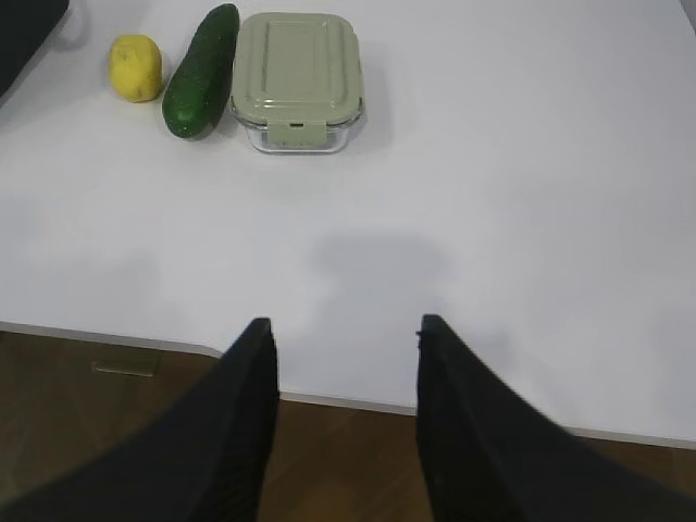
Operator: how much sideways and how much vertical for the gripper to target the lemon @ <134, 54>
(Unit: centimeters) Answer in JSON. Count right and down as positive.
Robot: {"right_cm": -17.2, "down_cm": -2.8}
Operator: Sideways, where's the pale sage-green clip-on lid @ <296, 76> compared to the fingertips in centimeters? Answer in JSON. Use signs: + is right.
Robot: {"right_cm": -3.2}
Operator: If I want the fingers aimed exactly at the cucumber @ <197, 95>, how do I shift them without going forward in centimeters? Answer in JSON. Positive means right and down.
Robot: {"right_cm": -11.3, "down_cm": -0.1}
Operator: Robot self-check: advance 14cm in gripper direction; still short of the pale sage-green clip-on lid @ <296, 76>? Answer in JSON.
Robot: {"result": true}
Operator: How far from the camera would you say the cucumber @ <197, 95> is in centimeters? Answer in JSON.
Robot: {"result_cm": 43.5}
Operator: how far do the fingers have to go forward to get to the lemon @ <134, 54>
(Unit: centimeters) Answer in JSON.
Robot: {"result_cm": 38.8}
